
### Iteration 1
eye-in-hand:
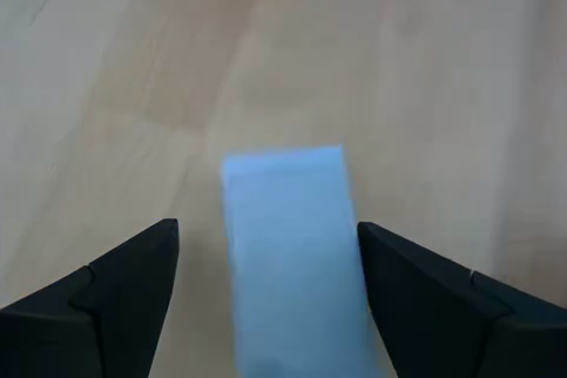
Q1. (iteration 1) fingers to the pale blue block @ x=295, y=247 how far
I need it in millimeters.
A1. 11 mm


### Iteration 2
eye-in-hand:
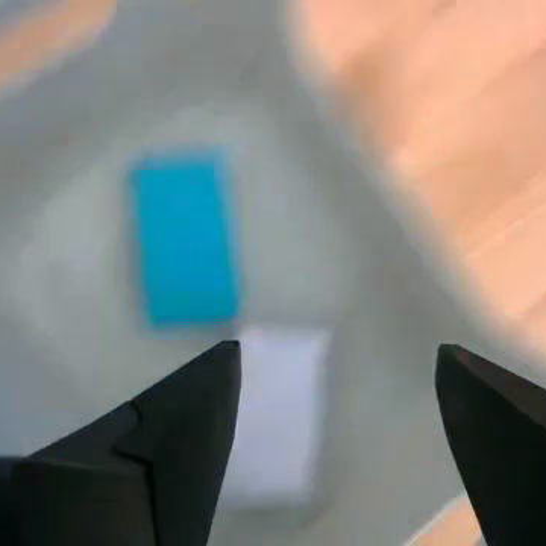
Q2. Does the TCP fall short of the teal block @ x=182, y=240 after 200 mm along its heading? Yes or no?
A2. no

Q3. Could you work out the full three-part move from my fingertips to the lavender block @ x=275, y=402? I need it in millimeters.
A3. left by 17 mm / down by 63 mm / forward by 77 mm


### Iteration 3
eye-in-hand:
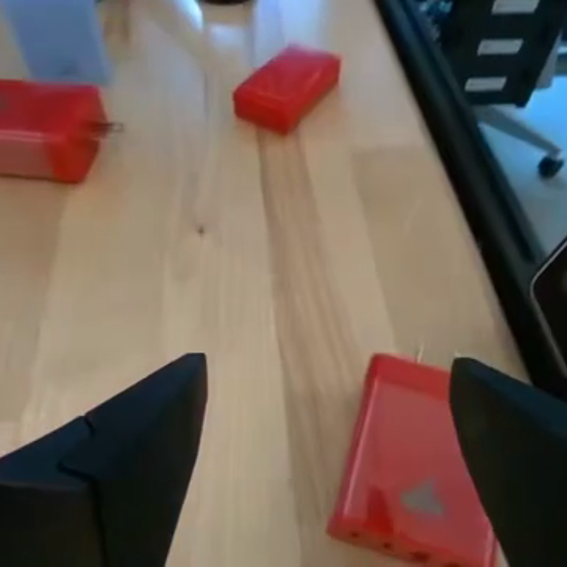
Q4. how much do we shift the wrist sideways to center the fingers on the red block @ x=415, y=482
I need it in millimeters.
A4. right by 29 mm


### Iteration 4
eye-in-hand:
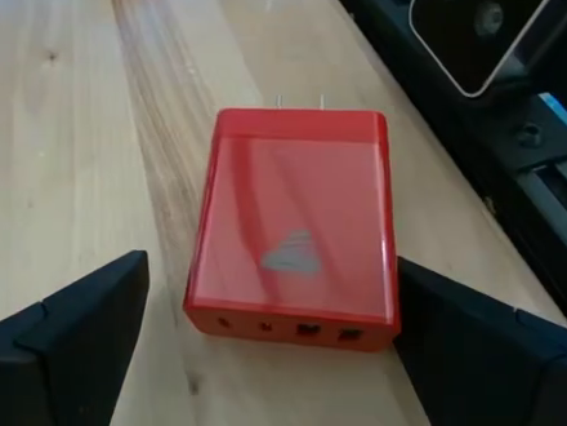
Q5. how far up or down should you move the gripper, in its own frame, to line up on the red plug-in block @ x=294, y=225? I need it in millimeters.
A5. up by 17 mm

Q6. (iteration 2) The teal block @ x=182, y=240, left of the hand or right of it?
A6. left

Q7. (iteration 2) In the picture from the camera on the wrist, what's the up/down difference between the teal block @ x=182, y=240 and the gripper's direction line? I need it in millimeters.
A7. up by 7 mm

